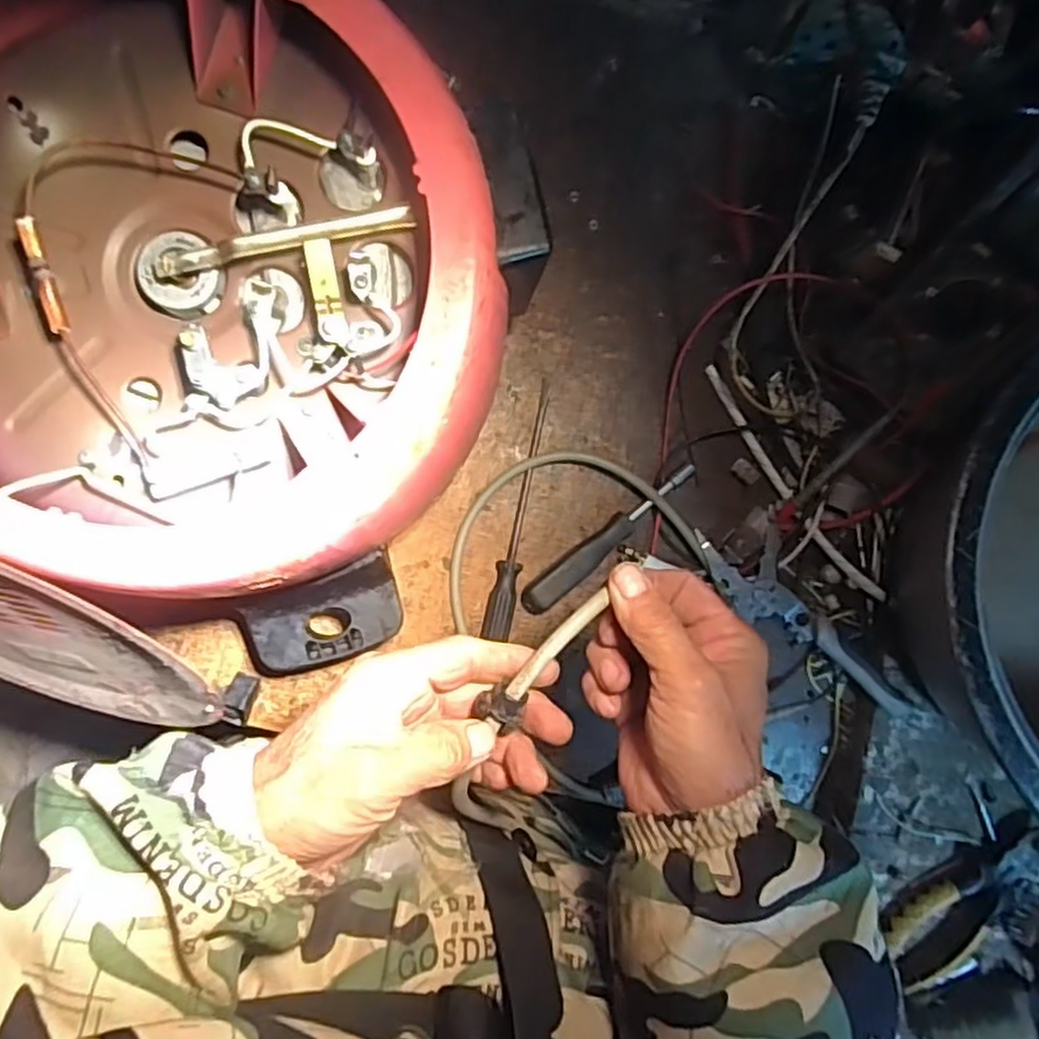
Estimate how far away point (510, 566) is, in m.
0.544
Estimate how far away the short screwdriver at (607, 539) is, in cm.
55.4
